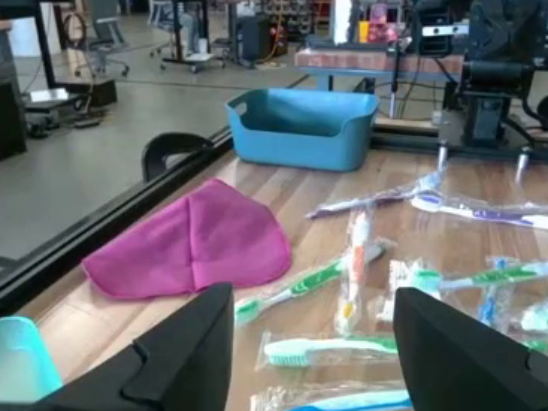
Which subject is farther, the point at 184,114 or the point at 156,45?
the point at 156,45

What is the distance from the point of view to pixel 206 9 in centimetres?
525.5

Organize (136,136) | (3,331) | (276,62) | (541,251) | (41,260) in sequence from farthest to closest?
(276,62)
(136,136)
(541,251)
(41,260)
(3,331)

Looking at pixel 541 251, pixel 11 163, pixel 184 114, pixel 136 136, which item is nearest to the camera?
pixel 541 251

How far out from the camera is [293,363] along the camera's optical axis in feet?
1.058

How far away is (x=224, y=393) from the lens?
94 millimetres

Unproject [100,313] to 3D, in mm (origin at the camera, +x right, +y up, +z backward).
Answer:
(-138, -86, -380)

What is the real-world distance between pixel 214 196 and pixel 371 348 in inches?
10.13

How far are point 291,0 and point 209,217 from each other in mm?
5102

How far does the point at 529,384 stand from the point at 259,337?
11.91 inches

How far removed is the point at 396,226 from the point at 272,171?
21.4 centimetres

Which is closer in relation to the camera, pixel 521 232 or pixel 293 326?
pixel 293 326

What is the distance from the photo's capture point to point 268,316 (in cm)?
37.6

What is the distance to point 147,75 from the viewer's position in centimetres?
546.7

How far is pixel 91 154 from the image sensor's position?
139.33 inches

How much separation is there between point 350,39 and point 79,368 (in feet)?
6.333

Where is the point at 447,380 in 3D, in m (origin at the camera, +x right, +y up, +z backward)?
(0.029, -0.029, -0.080)

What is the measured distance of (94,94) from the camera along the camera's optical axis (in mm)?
4494

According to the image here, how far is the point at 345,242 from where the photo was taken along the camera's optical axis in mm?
483

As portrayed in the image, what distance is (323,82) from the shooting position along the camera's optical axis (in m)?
1.878

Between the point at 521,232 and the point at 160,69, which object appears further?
the point at 160,69

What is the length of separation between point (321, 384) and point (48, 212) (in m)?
2.673

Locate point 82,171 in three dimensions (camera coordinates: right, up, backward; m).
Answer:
(-1.271, 0.226, -3.224)
